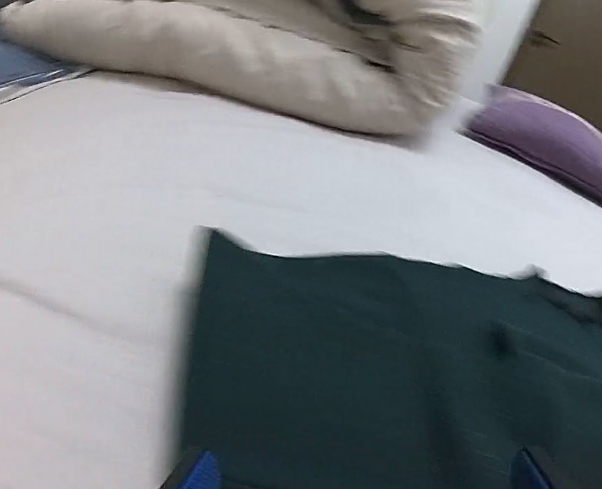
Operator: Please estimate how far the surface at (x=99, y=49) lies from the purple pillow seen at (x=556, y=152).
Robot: 83.7 cm
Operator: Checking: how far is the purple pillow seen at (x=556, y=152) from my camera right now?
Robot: 69.7 cm
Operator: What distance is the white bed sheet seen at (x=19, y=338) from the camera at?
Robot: 19.2 cm
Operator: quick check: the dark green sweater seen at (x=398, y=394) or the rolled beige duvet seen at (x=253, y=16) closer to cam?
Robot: The dark green sweater
